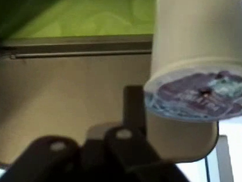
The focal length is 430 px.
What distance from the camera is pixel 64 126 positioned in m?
0.41

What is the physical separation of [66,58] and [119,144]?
31.1 cm

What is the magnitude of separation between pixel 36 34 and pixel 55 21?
0.02 m

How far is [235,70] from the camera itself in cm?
14.8

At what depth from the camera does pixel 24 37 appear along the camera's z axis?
426mm

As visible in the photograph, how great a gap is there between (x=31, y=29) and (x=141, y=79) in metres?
0.12

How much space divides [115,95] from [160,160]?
0.30 meters

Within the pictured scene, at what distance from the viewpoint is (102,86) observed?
418 millimetres

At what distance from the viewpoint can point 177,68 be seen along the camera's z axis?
0.494 ft

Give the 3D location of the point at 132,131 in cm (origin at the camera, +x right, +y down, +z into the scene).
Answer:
(0.4, 1.2, 12.7)

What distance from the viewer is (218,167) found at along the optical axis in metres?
1.19

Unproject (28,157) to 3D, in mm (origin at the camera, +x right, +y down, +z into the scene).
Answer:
(-24, 17, 113)

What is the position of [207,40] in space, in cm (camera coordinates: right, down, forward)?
(3.2, -1.9, 15.5)

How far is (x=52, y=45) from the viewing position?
1.399 ft

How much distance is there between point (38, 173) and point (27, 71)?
1.062 ft

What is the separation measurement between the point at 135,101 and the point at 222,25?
0.05m

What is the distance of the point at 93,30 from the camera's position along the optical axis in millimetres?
429

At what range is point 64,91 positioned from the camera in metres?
0.42
